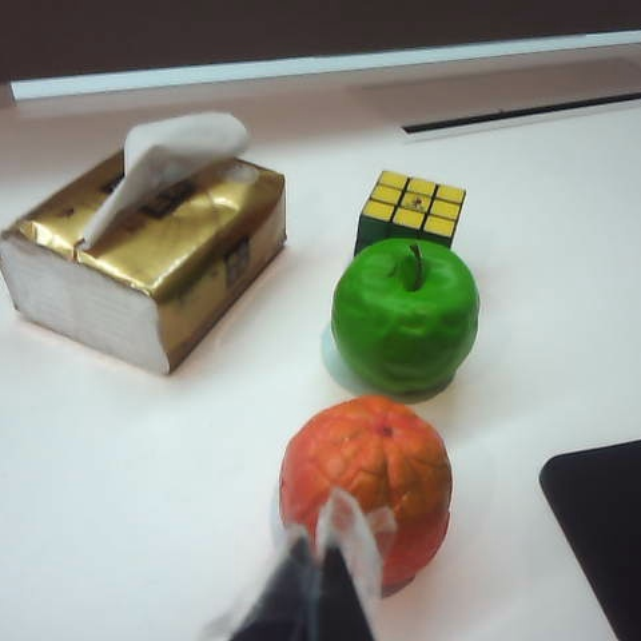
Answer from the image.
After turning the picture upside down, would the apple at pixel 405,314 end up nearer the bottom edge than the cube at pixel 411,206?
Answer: no
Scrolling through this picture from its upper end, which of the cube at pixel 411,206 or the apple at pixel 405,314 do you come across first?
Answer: the cube
